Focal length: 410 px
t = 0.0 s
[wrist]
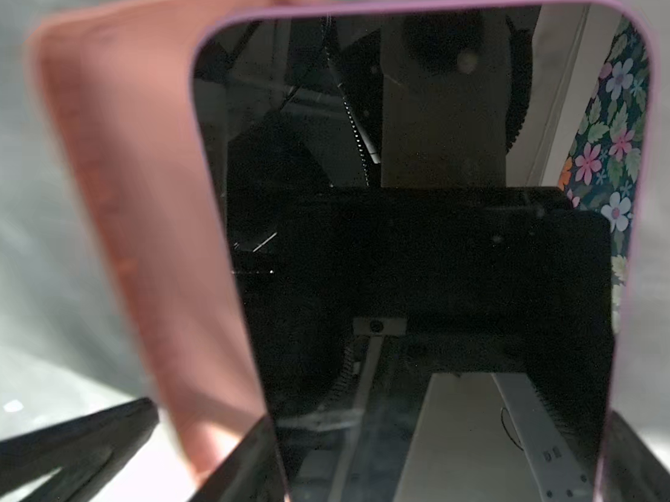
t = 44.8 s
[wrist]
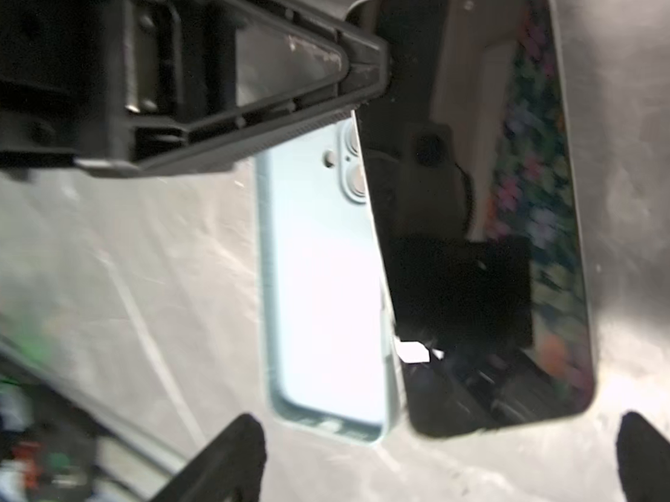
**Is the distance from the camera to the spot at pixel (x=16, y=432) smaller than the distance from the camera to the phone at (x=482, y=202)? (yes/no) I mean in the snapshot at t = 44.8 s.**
no

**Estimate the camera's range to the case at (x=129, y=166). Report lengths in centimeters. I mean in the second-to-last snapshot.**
I'd estimate 11.5cm.

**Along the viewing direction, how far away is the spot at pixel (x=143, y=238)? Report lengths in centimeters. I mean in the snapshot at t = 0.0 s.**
Roughly 12.4cm.

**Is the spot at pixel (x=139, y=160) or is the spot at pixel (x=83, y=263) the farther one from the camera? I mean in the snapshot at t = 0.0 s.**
Farther: the spot at pixel (x=83, y=263)

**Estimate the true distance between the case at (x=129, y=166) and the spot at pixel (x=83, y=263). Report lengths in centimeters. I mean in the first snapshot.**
Straight line: 4.0cm.

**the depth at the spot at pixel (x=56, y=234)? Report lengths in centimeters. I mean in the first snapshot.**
Depth: 13.9cm.

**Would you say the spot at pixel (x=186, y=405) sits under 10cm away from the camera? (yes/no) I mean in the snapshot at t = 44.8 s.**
no

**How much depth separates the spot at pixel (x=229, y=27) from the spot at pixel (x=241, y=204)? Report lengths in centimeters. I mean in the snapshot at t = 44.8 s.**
Around 9.6cm deeper.

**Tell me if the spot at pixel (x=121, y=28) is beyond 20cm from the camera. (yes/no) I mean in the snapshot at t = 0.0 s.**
no

